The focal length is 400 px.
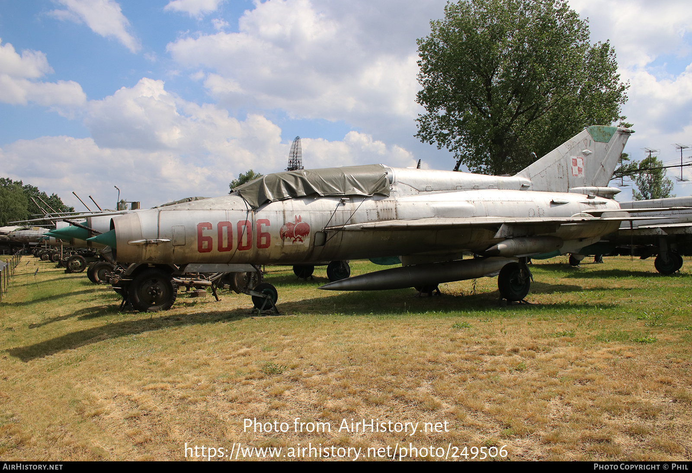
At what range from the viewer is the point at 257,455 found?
3402 mm

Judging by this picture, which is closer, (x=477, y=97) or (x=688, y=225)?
(x=688, y=225)

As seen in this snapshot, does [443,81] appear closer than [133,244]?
No

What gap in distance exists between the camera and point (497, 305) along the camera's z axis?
391 inches

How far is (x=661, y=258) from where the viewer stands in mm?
14953

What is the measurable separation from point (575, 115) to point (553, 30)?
617cm

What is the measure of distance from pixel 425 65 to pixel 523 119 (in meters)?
8.33

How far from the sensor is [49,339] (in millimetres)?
7945

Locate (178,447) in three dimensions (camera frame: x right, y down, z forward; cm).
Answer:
(-151, 190, 358)

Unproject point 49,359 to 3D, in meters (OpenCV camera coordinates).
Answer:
(-4.84, 2.01, 6.50)

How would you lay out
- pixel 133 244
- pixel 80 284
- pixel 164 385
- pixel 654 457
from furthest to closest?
pixel 80 284, pixel 133 244, pixel 164 385, pixel 654 457

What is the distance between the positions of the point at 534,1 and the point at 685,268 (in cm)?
2009

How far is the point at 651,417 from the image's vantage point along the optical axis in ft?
12.0

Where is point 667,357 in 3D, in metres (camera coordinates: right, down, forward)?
(4.05, 1.53, 5.02)

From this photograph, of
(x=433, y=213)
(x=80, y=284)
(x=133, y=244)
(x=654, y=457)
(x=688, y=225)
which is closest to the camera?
(x=654, y=457)

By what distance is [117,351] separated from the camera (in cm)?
666

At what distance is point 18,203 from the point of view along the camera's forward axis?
76500 mm

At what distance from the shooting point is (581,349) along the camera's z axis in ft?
18.5

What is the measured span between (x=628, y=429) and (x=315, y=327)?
5.10m

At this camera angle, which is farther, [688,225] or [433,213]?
[688,225]

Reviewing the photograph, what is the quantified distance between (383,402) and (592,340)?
3.79 metres

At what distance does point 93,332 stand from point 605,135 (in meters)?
15.4

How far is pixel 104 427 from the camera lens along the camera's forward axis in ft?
13.2
